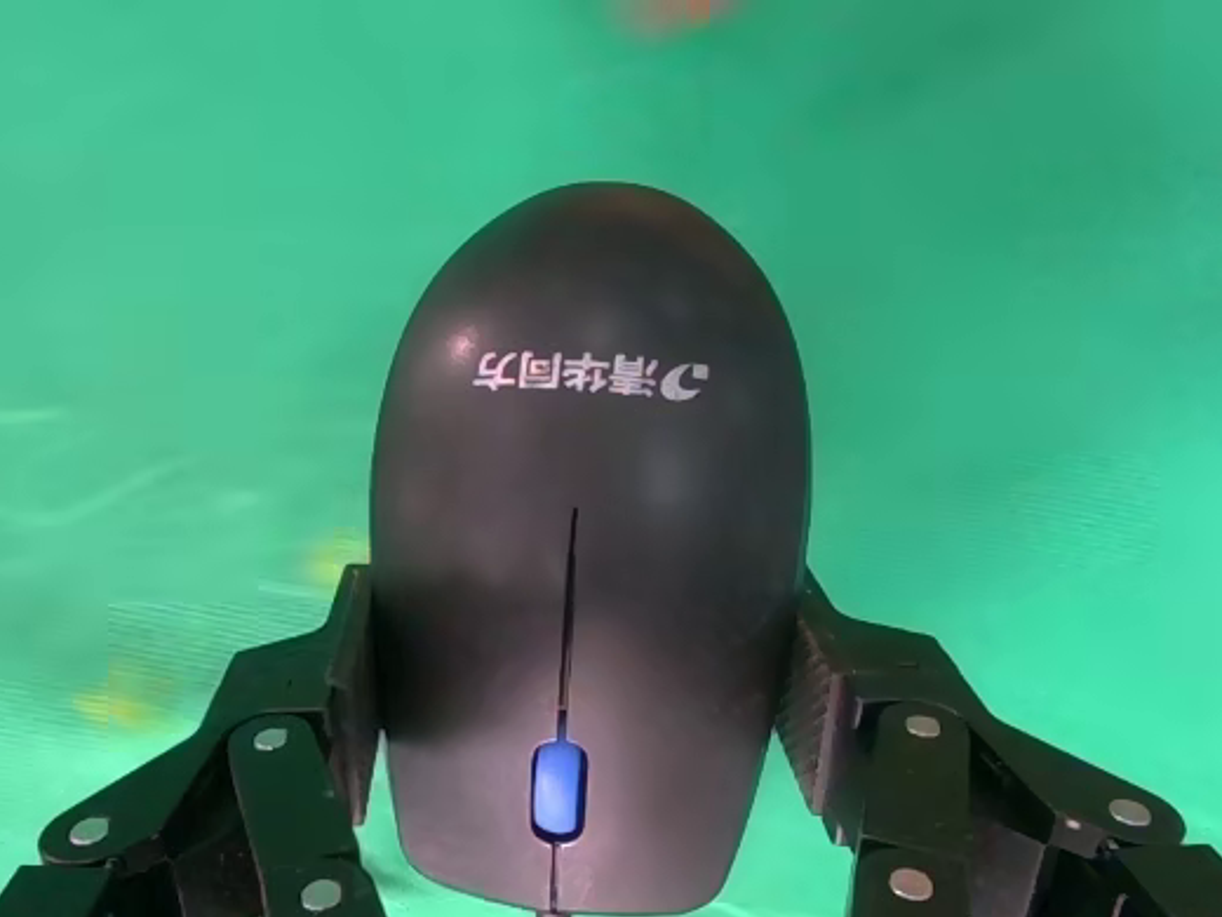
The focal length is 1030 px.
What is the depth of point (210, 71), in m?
0.21
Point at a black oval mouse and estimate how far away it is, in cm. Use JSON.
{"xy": [588, 459], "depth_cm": 12.7}
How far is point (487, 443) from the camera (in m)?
0.13
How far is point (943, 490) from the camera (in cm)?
22.9
